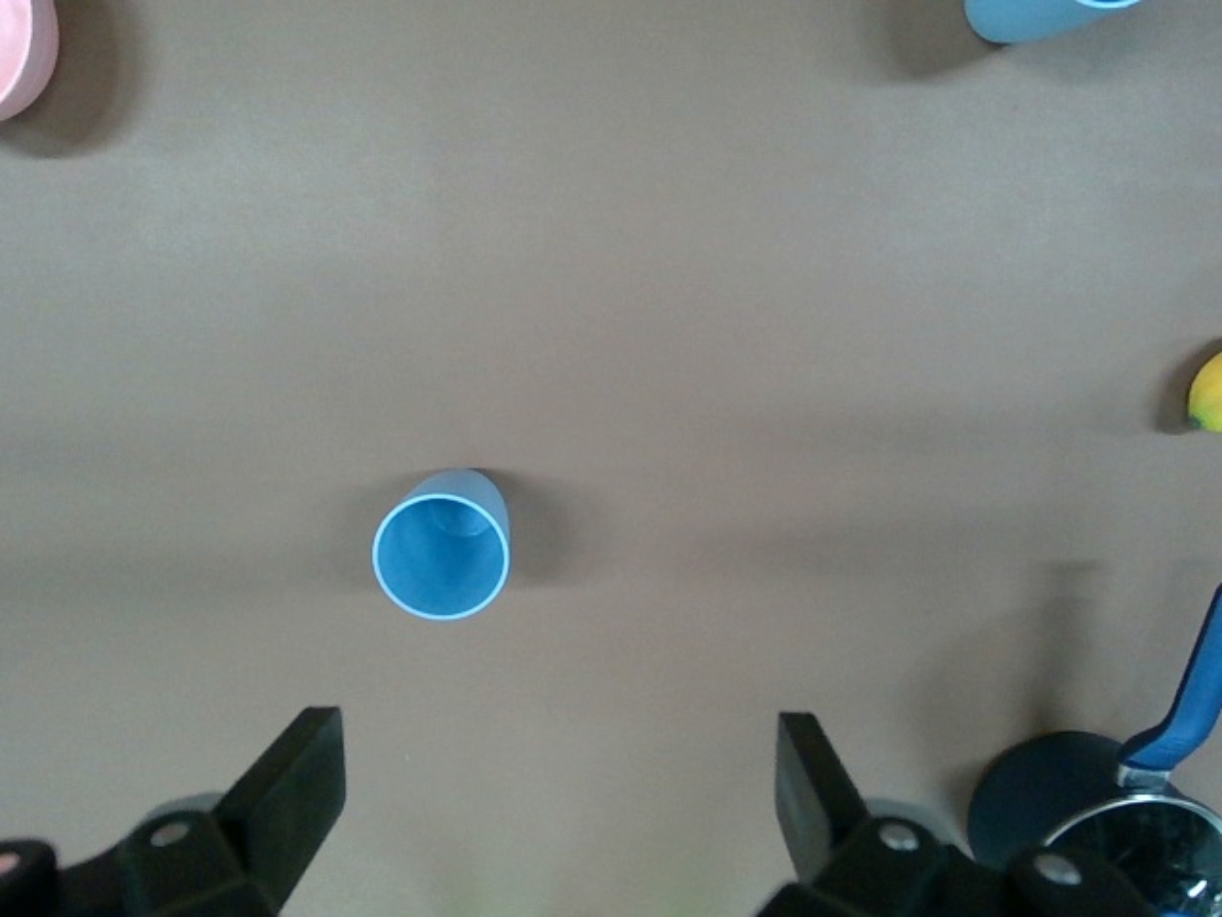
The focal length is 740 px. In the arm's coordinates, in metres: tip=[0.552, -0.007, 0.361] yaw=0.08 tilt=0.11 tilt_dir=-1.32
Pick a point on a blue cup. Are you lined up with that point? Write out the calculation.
Blue cup: at (443, 543)
Going straight down, the gripper lands at: (584, 430)
Gap right in the picture ~ -0.100 m
Gap up in the picture ~ -0.075 m
Picture right, in the arm's axes = (cos(yaw), sin(yaw)) = (cos(0.08), sin(0.08)) = (0.997, 0.080)
Picture up, in the arm's axes = (-sin(yaw), cos(yaw)) = (-0.080, 0.997)
Move = gap right * picture right + gap up * picture up = -0.100 * (0.997, 0.080) + (-0.075) * (-0.080, 0.997) = (-0.094, -0.083) m
New position = tip + move = (0.552, -0.007) + (-0.094, -0.083) = (0.458, -0.090) m
Distance to move = sqrt((-0.094)**2 + (-0.083)**2) = 0.125 m
Lined up (within 0.02 m)? 0.125 >= 0.02, so no
